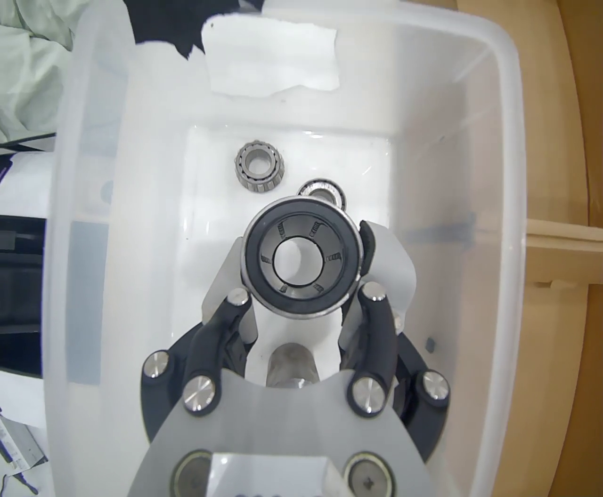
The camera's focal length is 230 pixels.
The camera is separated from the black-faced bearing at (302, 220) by 107 millimetres.
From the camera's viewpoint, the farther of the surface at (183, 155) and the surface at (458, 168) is the surface at (183, 155).
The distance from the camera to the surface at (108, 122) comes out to 101 millimetres.
